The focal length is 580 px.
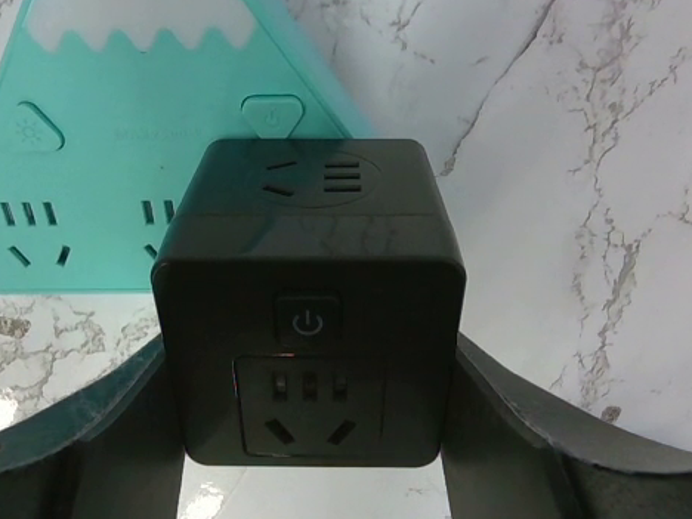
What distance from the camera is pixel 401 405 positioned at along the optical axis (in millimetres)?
122

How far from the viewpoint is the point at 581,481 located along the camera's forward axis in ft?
0.203

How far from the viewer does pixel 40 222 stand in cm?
16.3

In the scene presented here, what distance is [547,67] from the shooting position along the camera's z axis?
18.7 centimetres

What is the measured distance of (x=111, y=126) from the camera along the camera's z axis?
0.150m

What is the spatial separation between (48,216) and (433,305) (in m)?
0.117

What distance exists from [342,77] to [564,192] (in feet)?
0.279

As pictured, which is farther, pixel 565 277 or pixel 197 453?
pixel 565 277

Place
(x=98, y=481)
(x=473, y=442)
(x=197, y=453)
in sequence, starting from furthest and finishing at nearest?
(x=197, y=453) > (x=473, y=442) > (x=98, y=481)

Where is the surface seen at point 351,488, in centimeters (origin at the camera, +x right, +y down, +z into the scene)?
(0.2, 9.5, 24.0)

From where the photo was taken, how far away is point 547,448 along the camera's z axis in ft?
0.239

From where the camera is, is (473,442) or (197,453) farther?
(197,453)

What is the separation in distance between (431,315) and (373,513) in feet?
0.544

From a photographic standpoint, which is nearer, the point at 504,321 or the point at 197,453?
the point at 197,453

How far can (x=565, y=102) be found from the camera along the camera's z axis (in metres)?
0.191

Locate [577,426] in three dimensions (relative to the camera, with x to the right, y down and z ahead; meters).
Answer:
(0.033, 0.024, 0.083)

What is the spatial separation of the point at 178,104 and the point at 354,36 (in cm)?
6.5

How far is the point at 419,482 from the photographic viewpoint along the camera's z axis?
0.785 ft

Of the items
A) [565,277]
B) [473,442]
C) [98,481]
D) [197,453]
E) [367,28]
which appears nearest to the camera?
[98,481]

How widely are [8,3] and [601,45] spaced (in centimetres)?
18.8

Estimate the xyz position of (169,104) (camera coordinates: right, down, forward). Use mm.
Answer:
(-46, -40, 147)

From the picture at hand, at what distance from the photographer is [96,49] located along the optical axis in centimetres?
14.1
